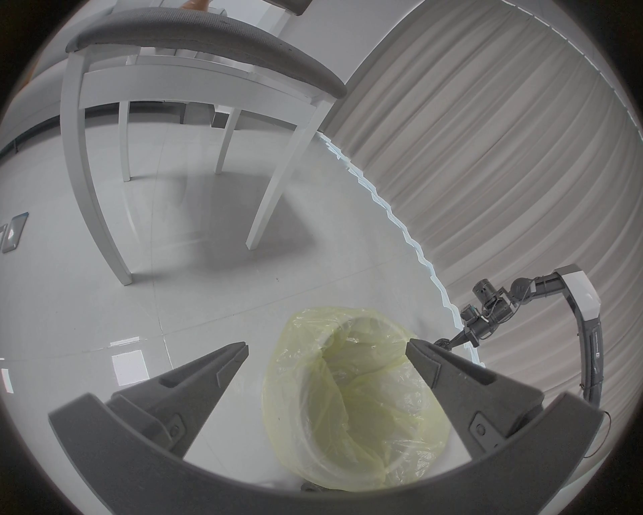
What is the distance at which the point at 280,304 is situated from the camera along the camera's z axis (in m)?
0.444

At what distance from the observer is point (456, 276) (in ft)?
3.558

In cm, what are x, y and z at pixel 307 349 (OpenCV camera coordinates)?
(-1.6, 9.8, 17.3)

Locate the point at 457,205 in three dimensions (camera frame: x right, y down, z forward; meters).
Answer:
(0.959, -0.377, 1.002)

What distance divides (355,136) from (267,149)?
39.37 inches

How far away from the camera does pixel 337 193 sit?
1024 millimetres

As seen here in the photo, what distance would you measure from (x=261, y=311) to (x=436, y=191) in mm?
1381

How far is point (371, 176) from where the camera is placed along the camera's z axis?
145.3 centimetres

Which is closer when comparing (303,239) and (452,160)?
(303,239)

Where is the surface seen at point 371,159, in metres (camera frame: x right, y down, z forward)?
(0.456, -0.921, 1.438)

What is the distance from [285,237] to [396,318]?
0.556m

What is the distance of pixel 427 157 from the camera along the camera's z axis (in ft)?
3.567

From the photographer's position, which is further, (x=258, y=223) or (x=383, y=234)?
(x=383, y=234)

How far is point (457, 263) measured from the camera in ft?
3.438

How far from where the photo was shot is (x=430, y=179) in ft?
3.575

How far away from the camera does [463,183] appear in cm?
94.9

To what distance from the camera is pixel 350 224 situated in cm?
89.1

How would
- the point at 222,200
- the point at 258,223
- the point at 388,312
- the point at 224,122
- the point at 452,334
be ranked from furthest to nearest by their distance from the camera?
the point at 452,334 → the point at 224,122 → the point at 388,312 → the point at 222,200 → the point at 258,223

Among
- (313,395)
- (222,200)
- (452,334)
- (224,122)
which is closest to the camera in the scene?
(313,395)

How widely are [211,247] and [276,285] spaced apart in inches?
8.11

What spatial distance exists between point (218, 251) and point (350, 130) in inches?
68.74

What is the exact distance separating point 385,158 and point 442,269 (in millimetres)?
1024

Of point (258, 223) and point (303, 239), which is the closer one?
point (258, 223)
